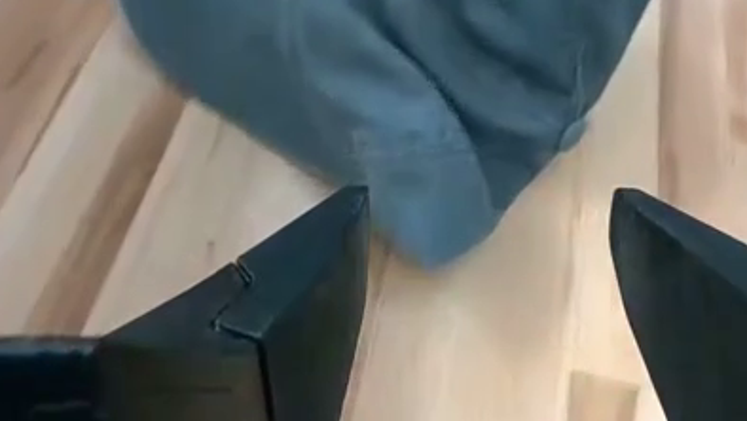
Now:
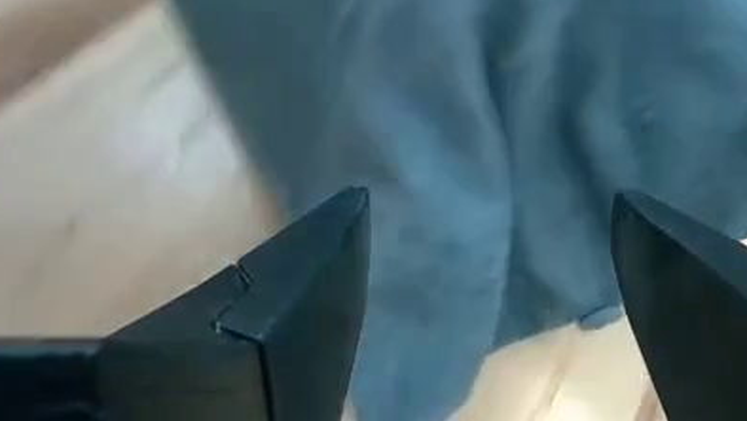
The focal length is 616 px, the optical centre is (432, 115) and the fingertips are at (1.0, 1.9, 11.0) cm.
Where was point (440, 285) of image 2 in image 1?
[417, 159]
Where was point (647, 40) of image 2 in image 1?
out of view
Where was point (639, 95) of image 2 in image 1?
out of view
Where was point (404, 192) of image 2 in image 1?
[367, 122]
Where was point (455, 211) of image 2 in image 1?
[402, 114]
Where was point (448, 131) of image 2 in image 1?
[372, 72]
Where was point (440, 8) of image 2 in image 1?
[329, 7]
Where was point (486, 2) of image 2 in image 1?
out of view
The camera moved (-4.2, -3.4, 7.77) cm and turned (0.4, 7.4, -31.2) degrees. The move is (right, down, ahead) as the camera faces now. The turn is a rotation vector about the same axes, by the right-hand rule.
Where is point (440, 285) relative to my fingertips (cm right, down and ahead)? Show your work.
In image 1: (417, 159)
Lens distortion: small
Corrected for the turn = (417, 159) rotated by (-0.4, -7.4, 31.2) degrees = (318, 128)
Disparity in y = 128 - 285 = -157 px
Pixels from centre = 128 - 115 = 13 px
Depth = (focal length · move down - pixels from centre · move ahead) / disparity = (616 · (-3.4) - 13 · 7.77) / (-157) = (-2094.4 - 101.01) / (-157) = -2195.41 / (-157) = 14.0 cm
Right of the camera = (x - centre x) · depth / focal length = (440 - 432) · 14.0 / 616 = 0.2 cm
Down from the camera = (y - centre y) · depth / focal length = (285 - 115) · 14.0 / 616 = 3.9 cm
Offset = (right, down, depth) - fingertips = (0.2, 3.9, 14.0) - (1.0, 1.9, 11.0) = (-0.8, 2.0, 3.0) cm
Would the fingertips close on that exact spot? no
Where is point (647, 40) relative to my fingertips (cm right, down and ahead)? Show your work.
In image 1: out of view, so can't triangulate
Estimated depth ≈ 16.4 cm
Right of the camera = (x - centre x) · depth / focal length = (647 - 432) · 16.4 / 616 = 5.7 cm
Down from the camera = (y - centre y) · depth / focal length = (40 - 115) · 16.4 / 616 = -2.0 cm
Offset = (right, down, depth) - fingertips = (5.7, -2.0, 16.4) - (1.0, 1.9, 11.0) = (4.7, -3.9, 5.4) cm
Would the fingertips close on that exact spot? no
